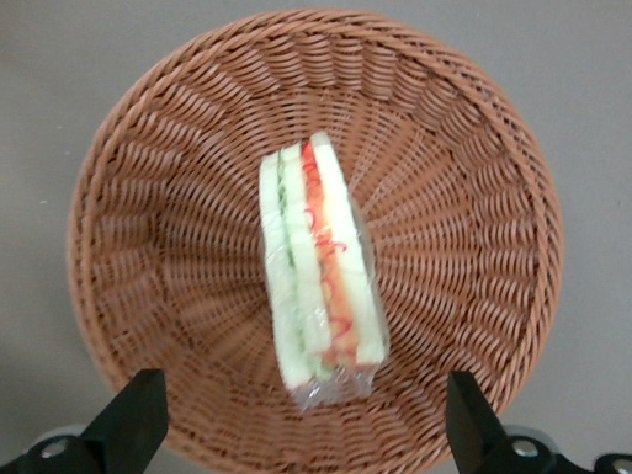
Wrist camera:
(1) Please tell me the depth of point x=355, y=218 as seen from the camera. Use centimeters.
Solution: Approximately 26.0 cm
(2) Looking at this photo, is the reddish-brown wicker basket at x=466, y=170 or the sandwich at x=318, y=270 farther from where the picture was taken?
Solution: The reddish-brown wicker basket
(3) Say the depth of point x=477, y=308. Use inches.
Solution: Approximately 12.5 in
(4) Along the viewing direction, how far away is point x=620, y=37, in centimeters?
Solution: Approximately 30.8 cm
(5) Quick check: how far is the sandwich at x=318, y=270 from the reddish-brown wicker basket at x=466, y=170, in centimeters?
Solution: Approximately 13.6 cm
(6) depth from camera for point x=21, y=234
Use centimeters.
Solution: Approximately 34.2 cm
